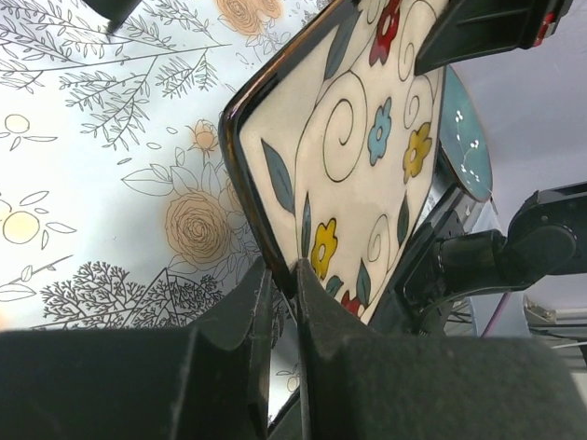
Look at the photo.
Tell me the distance between the camera and the point at 251,20.
(A) 0.14 m
(B) 0.27 m
Answer:
B
Is the camera closer to the point at 233,299 than to the point at 183,44?
(A) Yes
(B) No
Answer:
A
Relative to the point at 53,146, how far back does the point at 477,305 sit?
(A) 0.57 m
(B) 0.08 m
(C) 0.16 m
(D) 0.30 m
Answer:
D
Let me know the depth of the point at 453,333.
(A) 0.65 m
(B) 0.38 m
Answer:
B
Where along the depth axis is the point at 35,211, counting from the camera?
(A) 0.22 m
(B) 0.14 m
(C) 0.36 m
(D) 0.59 m
Answer:
B
